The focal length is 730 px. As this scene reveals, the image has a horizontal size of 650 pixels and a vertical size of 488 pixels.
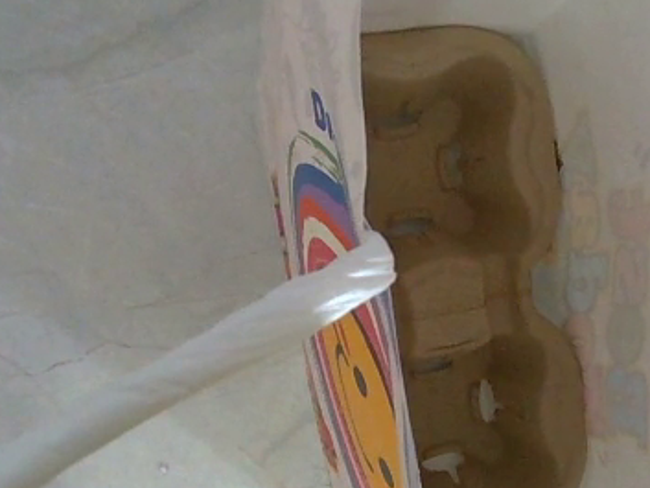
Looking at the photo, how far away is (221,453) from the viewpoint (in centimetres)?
32.7

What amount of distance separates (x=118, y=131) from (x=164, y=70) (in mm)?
33

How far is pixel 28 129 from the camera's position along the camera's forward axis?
0.32 m

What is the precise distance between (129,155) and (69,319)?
0.247ft

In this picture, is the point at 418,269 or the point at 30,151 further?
the point at 30,151

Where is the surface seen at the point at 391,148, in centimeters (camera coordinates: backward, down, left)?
(-32.1, -4.1, -3.0)

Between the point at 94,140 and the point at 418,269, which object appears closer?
the point at 418,269

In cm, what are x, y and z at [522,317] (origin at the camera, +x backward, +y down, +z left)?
(-28.3, 2.9, -7.9)

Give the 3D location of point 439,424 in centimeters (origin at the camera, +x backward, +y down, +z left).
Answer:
(-30.2, 7.7, -4.9)

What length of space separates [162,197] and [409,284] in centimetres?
11.6

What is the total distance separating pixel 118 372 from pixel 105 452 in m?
0.04

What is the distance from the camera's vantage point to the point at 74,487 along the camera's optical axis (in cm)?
31.9

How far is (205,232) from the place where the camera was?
0.33 meters

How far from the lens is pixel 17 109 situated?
324mm

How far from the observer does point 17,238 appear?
1.054ft

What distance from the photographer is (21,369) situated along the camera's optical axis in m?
0.32

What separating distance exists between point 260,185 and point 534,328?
137 mm

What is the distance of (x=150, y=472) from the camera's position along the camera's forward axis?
32.3 centimetres

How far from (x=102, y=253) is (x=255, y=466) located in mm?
116

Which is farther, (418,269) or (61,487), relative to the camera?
(61,487)

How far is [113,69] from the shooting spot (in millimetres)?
329
